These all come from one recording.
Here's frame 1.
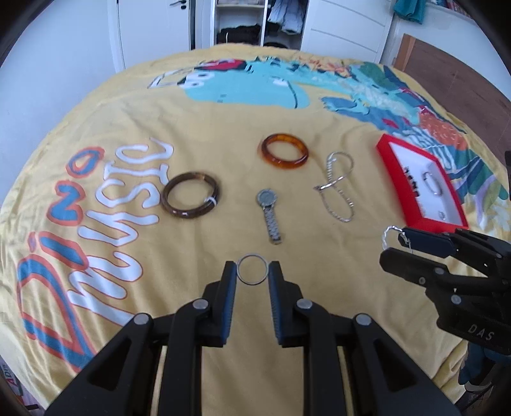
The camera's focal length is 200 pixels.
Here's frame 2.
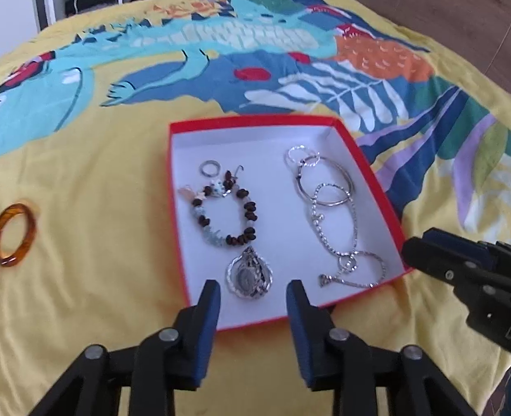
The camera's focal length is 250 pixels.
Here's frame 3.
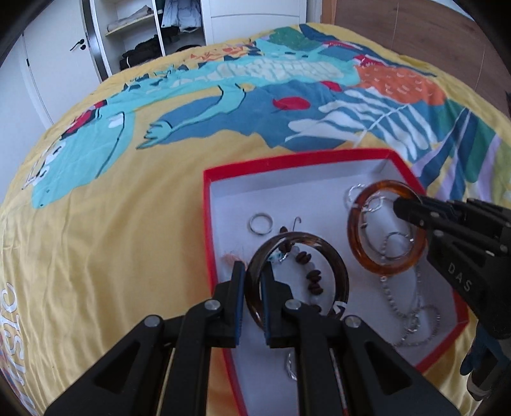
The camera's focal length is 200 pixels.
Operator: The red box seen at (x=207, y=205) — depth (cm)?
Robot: around 14.2 centimeters
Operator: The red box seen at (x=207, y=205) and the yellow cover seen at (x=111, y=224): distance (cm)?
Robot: around 12.4 centimeters
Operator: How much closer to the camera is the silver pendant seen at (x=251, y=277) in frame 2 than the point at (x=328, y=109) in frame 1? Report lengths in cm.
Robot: 19.0 centimeters
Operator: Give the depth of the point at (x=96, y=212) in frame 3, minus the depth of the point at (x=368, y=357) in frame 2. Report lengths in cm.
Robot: 11.9 centimeters
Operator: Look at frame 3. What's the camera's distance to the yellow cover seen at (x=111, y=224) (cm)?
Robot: around 17.2 centimeters
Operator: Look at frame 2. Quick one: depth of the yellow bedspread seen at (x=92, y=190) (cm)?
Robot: around 22.9 centimeters
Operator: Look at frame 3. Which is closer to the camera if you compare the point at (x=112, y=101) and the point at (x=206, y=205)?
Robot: the point at (x=206, y=205)
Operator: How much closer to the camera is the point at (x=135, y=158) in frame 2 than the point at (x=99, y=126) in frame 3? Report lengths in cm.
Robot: 5.7 centimeters
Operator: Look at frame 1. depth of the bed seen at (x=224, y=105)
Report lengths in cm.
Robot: around 36.4 centimeters
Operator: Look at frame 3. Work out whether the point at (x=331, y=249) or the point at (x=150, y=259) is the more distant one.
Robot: the point at (x=150, y=259)
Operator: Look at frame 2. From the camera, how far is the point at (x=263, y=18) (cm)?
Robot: around 63.6 centimeters
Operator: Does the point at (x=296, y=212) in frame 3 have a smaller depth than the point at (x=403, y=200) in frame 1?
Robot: yes
